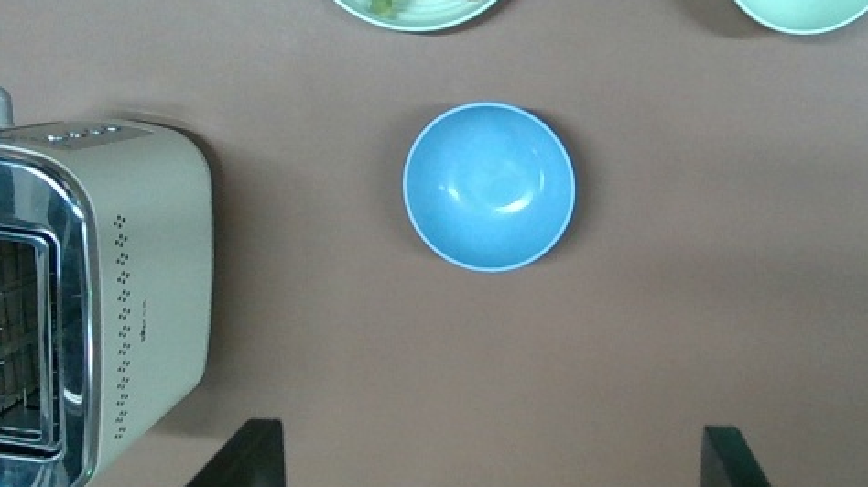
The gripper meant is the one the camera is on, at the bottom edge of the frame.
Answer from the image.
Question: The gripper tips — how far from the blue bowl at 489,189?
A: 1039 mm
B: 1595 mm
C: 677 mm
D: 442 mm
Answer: D

